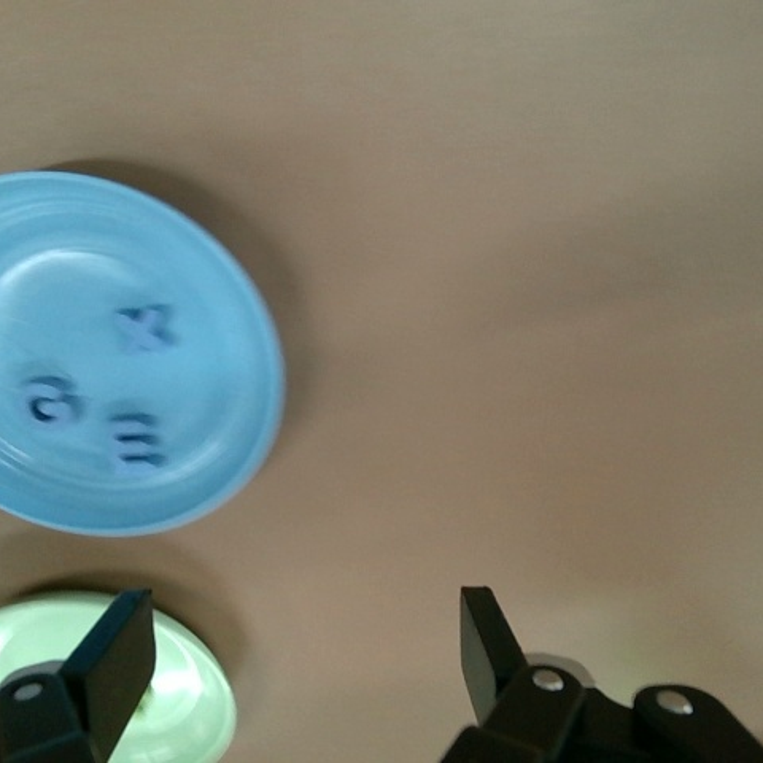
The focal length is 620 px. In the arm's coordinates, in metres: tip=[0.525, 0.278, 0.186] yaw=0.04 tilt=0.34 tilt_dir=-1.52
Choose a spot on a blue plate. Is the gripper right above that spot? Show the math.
Blue plate: at (77, 350)
Going straight down, the gripper lands at: (321, 342)
Gap right in the image ≈ -0.129 m
Gap up in the image ≈ 0.000 m
Image right, in the arm's axes = (cos(yaw), sin(yaw)) = (cos(0.04), sin(0.04)) = (0.999, 0.040)
Image up, in the arm's axes = (-sin(yaw), cos(yaw)) = (-0.040, 0.999)
Move = gap right * image right + gap up * image up = -0.129 * (0.999, 0.040) + 0.000 * (-0.040, 0.999) = (-0.129, -0.005) m
Goal = tip + move = (0.525, 0.278) + (-0.129, -0.005) = (0.396, 0.273) m
Length of the move = sqrt((-0.129)^2 + (-0.005)^2) = 0.129 m
Lined up (within 0.02 m)? 0.129 >= 0.02, so no
